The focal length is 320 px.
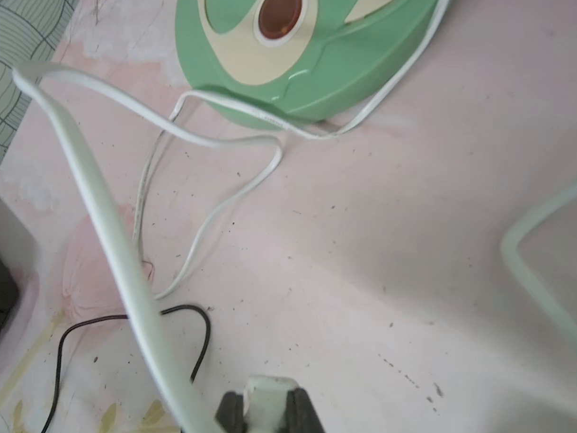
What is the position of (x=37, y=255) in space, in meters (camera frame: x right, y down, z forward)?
(-0.258, 0.037, 0.302)

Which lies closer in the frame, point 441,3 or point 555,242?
point 555,242

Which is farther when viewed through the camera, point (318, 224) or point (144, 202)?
point (144, 202)

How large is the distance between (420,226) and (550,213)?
0.181 feet

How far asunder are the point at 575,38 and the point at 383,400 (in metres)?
0.199

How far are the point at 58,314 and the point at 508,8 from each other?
0.391 metres

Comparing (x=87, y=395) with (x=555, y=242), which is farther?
(x=87, y=395)

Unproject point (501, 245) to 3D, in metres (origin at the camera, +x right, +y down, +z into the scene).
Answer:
(0.102, 0.014, 0.165)

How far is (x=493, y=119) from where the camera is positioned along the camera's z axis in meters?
0.183

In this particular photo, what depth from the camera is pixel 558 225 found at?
15.9 centimetres

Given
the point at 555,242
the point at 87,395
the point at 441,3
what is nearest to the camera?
the point at 555,242

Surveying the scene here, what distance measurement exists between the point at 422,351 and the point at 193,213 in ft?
0.568

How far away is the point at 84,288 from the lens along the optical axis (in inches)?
10.43

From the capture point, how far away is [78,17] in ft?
1.273

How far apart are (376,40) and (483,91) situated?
0.064m

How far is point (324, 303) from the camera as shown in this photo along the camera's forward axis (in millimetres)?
188

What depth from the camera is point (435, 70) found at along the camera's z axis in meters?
0.202

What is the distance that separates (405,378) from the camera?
164mm

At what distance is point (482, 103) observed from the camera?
0.187 meters

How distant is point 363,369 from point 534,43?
186 millimetres

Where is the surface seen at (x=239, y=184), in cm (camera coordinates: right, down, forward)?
(-3.7, -2.1, 23.2)

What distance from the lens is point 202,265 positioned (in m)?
0.226

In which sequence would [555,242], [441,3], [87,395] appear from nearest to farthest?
[555,242]
[441,3]
[87,395]
